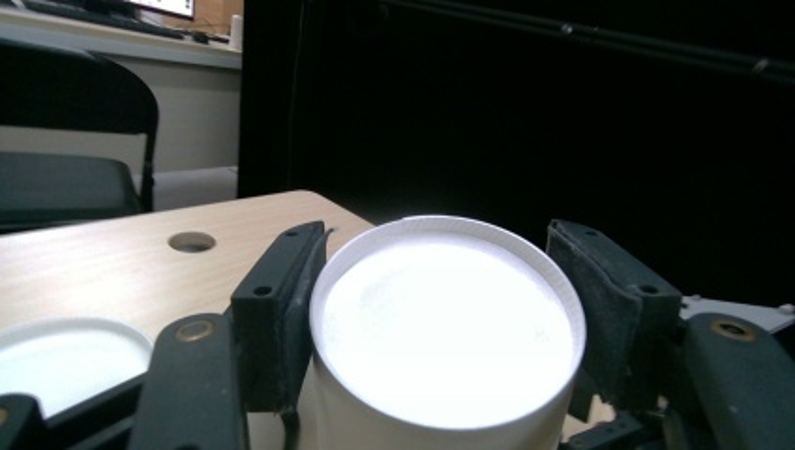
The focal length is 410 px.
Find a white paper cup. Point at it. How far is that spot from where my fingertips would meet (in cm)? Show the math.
Where the fingertips would meet: at (432, 252), depth ≈ 11.4 cm
White paper cup: at (449, 319), depth ≈ 8.2 cm
Forward = object depth - fingertip depth = 8.2 - 11.4 = -3.2 cm
Right of the fingertips ≈ 0.1 cm
Down from the fingertips ≈ 1.2 cm
Total distance = √(forward² + right² + down²) = √((-3.2)² + 0.1² + 1.2²) = 3.4 cm
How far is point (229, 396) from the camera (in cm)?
5.4
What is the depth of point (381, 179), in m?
1.35
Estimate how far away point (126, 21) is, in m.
1.42
